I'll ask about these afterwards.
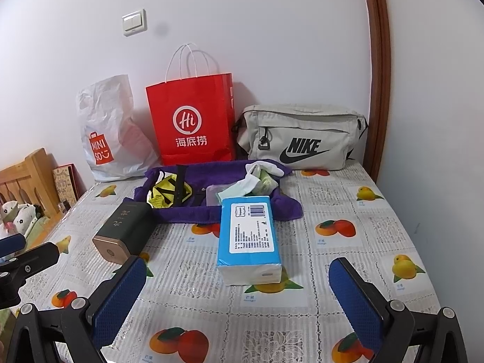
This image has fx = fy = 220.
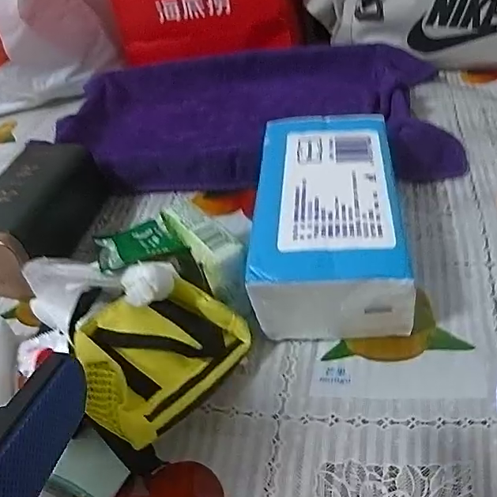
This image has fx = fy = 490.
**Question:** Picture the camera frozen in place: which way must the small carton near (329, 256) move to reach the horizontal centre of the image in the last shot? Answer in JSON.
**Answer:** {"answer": "left"}

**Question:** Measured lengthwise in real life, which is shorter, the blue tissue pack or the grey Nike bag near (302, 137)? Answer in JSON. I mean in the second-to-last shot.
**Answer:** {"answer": "blue tissue pack"}

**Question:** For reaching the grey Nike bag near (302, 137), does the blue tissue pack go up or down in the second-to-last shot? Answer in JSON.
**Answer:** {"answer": "up"}

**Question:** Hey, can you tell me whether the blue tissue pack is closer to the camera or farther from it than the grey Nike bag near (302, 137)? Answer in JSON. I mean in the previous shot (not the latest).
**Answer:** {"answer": "closer"}

